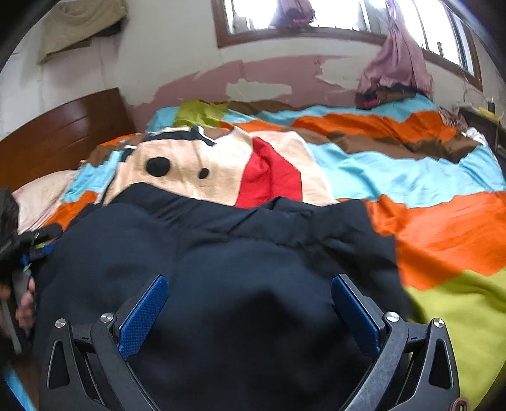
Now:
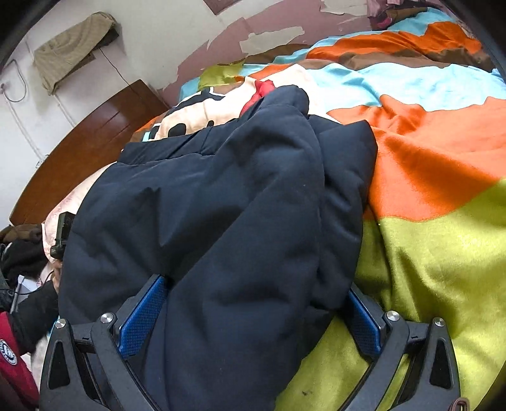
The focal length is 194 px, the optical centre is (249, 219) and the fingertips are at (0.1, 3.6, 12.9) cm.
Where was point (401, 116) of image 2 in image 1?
[397, 218]
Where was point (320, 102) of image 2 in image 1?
[328, 187]
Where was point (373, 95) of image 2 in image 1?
[372, 190]
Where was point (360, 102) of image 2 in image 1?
[362, 195]
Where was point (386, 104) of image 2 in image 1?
[385, 204]
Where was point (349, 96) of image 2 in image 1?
[351, 186]
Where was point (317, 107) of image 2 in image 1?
[327, 193]
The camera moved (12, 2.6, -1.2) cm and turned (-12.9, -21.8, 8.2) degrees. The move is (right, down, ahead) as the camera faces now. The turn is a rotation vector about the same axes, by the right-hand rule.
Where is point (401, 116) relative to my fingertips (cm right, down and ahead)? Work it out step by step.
In image 1: (397, 218)
Lens distortion: too large to triangulate
Depth: about 13.2 cm
Right of the camera: about 15.6 cm
Down from the camera: about -10.5 cm
Offset = (right, down, depth) - fingertips = (15.6, -10.5, 13.2) - (0.1, 3.6, 12.9) = (15.5, -14.1, 0.3) cm
Would the fingertips close on that exact spot? no
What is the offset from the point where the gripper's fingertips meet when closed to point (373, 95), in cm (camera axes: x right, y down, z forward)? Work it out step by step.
In image 1: (372, 190)
Lens distortion: significant, but it mostly cancels in the depth
Without the rotation = (372, 190) rotated by (12.9, 21.8, -8.2) degrees = (527, 81)
Disparity in x = 527 - 373 = 154 px
Pixels from centre = 527 - 249 = 278 px
Depth = (focal length * move right - pixels from centre * move ahead) / disparity = (194 * 12 - 278 * (-1.2)) / 154 = (2328 - (-333.6)) / 154 = 2661.6 / 154 = 17.3 cm
Right of the camera: about 16.0 cm
Down from the camera: about -16.0 cm
Offset = (right, down, depth) - fingertips = (16.0, -16.0, 17.3) - (0.1, 3.6, 12.9) = (15.9, -19.6, 4.4) cm
Would the fingertips close on that exact spot? no
